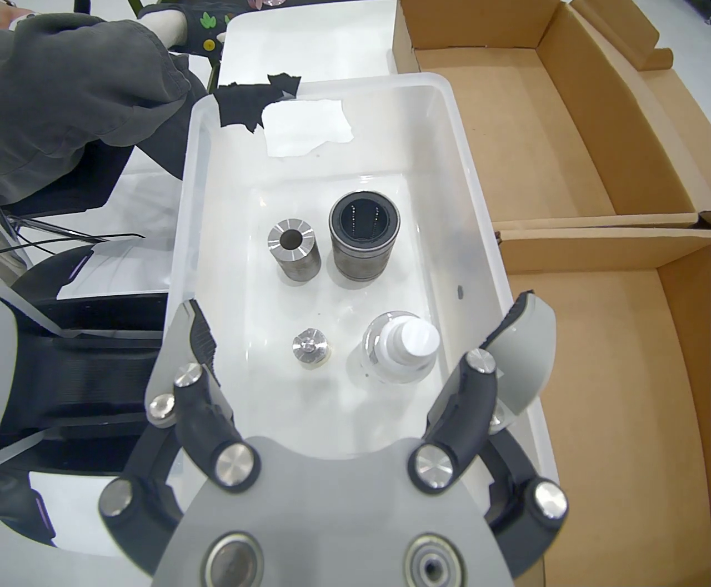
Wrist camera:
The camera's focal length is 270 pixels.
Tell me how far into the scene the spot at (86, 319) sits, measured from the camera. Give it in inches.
21.8
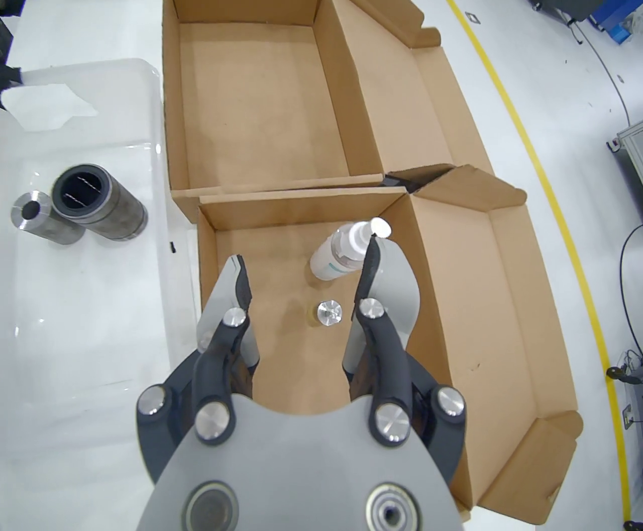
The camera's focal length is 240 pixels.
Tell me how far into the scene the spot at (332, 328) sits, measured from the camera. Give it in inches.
10.9
